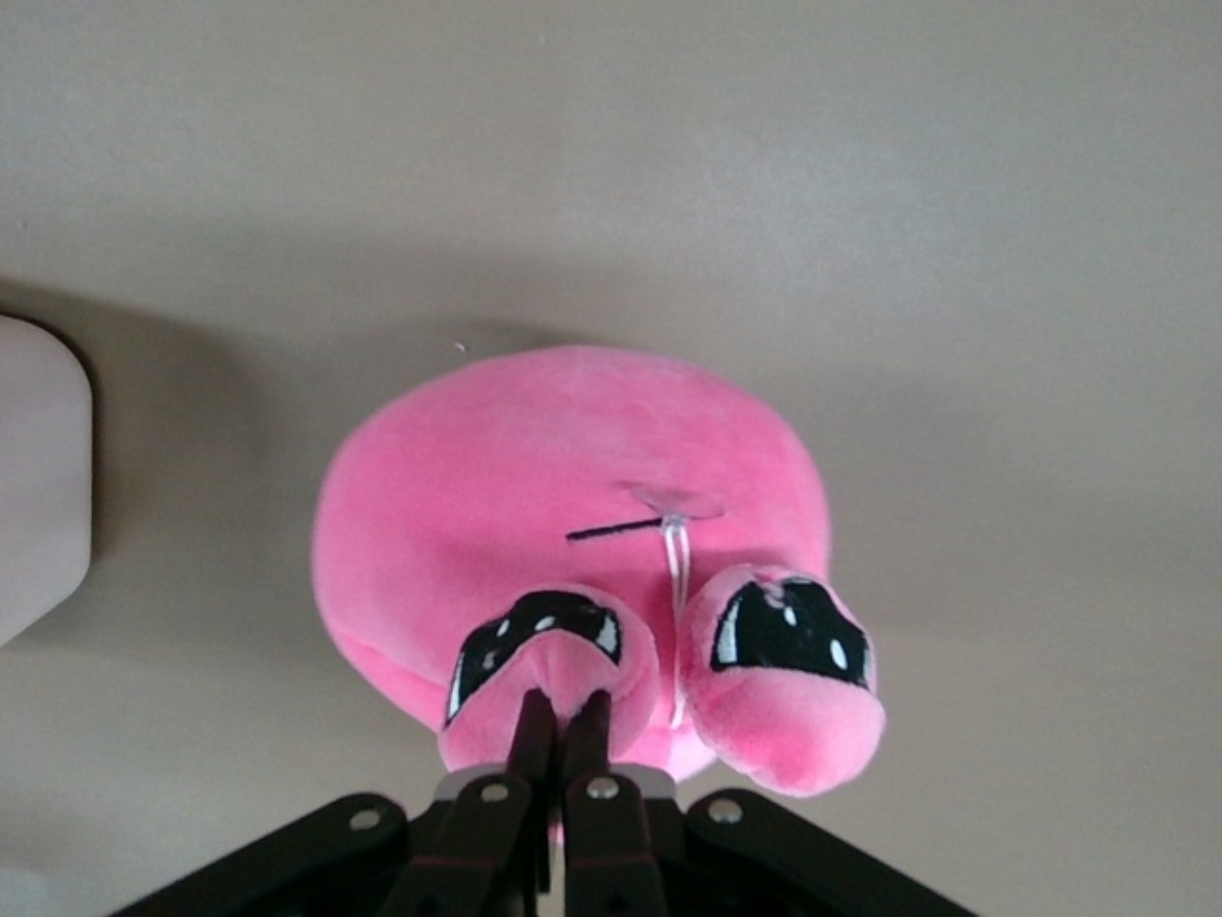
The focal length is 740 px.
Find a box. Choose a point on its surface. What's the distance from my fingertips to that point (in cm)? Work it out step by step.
Where the fingertips would meet: at (566, 730), depth ≈ 16.4 cm
Box: at (39, 480), depth ≈ 39.3 cm
Forward = object depth - fingertip depth = 39.3 - 16.4 = 22.9 cm
Right of the fingertips ≈ -29.9 cm
Down from the fingertips ≈ -5.0 cm
Total distance = √(forward² + right² + down²) = √(22.9² + (-29.9)² + (-5.0)²) = 38.0 cm
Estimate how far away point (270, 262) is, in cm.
43.6
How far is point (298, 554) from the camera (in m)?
0.491
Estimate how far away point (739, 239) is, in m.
0.417
